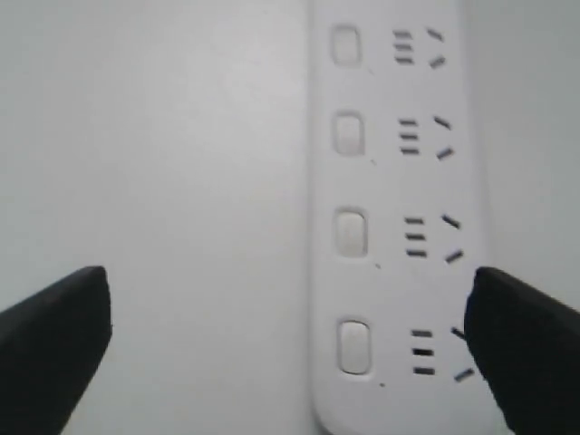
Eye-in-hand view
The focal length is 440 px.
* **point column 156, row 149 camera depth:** 235mm
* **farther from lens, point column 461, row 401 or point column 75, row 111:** point column 75, row 111
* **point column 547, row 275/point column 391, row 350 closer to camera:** point column 391, row 350
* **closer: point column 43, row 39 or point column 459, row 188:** point column 459, row 188
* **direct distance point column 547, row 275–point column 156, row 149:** 199mm
